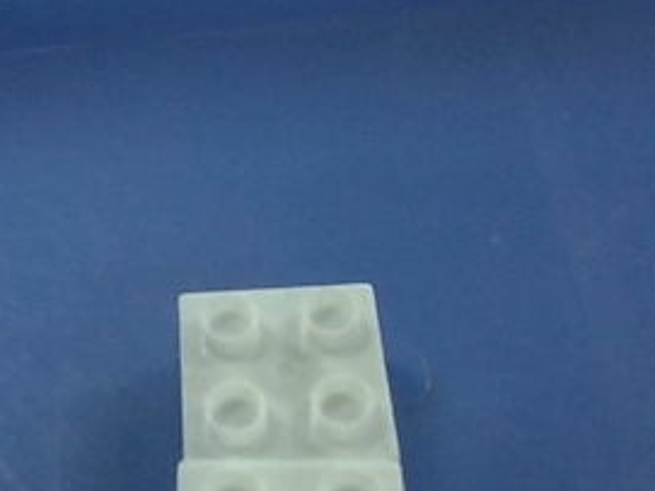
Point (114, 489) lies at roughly 7.2 inches from the camera.
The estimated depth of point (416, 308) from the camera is 8.2 inches.
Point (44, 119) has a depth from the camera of 9.1 inches.
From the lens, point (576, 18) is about 10.2 inches away.
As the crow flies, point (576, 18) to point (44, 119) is 4.7 inches.
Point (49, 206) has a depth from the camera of 8.6 inches.
